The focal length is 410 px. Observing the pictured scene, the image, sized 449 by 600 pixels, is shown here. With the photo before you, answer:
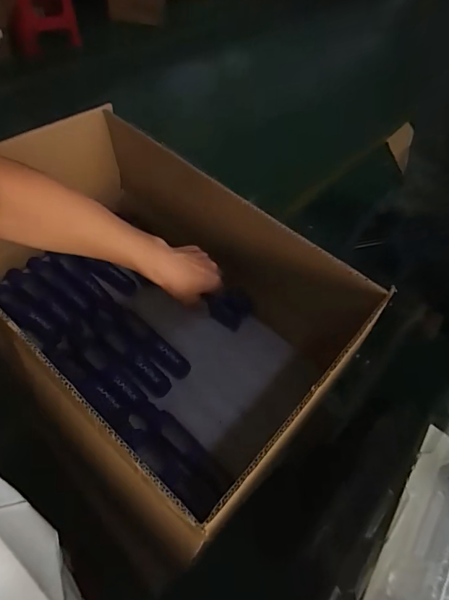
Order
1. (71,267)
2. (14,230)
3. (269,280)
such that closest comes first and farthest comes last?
(14,230)
(269,280)
(71,267)

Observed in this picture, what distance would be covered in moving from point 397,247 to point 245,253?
2.347ft

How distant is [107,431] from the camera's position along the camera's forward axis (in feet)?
1.15

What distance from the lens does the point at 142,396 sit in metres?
0.60

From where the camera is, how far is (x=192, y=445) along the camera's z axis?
567 millimetres

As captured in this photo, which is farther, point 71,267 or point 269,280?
point 71,267

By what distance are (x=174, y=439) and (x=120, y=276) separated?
305 mm

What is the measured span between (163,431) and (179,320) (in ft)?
0.60

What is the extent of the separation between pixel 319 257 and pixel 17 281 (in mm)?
513

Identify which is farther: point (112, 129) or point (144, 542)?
point (144, 542)

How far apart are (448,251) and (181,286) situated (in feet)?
2.71

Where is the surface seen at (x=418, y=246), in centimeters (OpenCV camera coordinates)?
(53.3, -14.9, 112.7)

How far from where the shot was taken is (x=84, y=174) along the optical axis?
2.562 ft

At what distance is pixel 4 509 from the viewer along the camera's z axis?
14.80 inches

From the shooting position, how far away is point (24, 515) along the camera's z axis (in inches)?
15.09

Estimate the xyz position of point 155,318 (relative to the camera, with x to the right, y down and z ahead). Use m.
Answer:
(-0.116, 0.030, 0.672)

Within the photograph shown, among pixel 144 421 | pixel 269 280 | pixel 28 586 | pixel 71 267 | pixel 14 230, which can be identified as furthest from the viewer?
pixel 71 267

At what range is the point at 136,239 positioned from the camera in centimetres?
50.3

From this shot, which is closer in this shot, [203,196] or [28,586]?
[28,586]

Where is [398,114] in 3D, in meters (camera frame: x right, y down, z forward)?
(0.674, -0.721, 1.570)

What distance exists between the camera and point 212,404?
24.65 inches

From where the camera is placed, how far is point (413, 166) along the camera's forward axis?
3.454ft

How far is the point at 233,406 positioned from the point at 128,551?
1.284 feet
